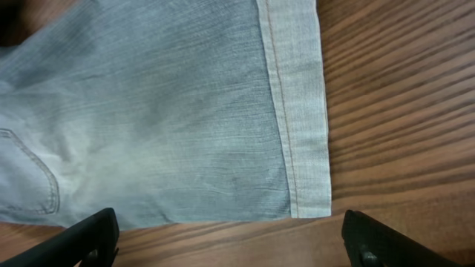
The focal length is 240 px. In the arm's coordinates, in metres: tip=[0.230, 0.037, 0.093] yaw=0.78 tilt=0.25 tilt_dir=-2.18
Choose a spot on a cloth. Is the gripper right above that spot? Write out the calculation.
Cloth: at (164, 127)
Spot straight below the gripper: (269, 118)
Offset right in the picture ≈ -0.093 m
Offset up in the picture ≈ -0.020 m
Picture right, in the arm's axes = (cos(yaw), sin(yaw)) = (cos(0.78), sin(0.78)) = (0.711, 0.703)
Picture up, in the arm's axes = (-sin(yaw), cos(yaw)) = (-0.703, 0.711)
Move = offset right × picture right + offset up × picture up = -0.093 × (0.711, 0.703) + (-0.020) × (-0.703, 0.711) = (-0.052, -0.080) m
New position = tip + move = (0.230, 0.037) + (-0.052, -0.080) = (0.178, -0.043) m
Length of the move = √((-0.052)² + (-0.080)²) = 0.095 m
Lined up (within 0.02 m)? 0.095 ≥ 0.02, so no
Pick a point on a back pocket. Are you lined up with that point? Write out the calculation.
Back pocket: at (28, 185)
Spot straight below the gripper: (269, 118)
Offset right in the picture ≈ -0.315 m
Offset up in the picture ≈ -0.135 m
Picture right, in the arm's axes = (cos(yaw), sin(yaw)) = (cos(0.78), sin(0.78)) = (0.711, 0.703)
Picture up, in the arm's axes = (-sin(yaw), cos(yaw)) = (-0.703, 0.711)
Move = offset right × picture right + offset up × picture up = -0.315 × (0.711, 0.703) + (-0.135) × (-0.703, 0.711) = (-0.129, -0.317) m
New position = tip + move = (0.230, 0.037) + (-0.129, -0.317) = (0.101, -0.280) m
Length of the move = √((-0.129)² + (-0.317)²) = 0.342 m
Lined up (within 0.02 m)? 0.342 ≥ 0.02, so no
